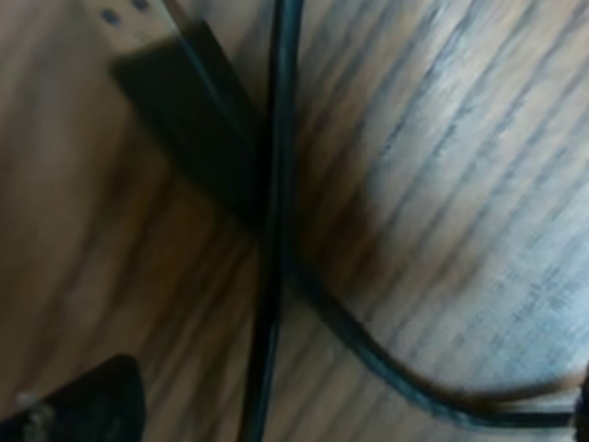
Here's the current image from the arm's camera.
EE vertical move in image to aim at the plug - up
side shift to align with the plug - 3.3 centimetres left
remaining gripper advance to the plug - 2.6 centimetres
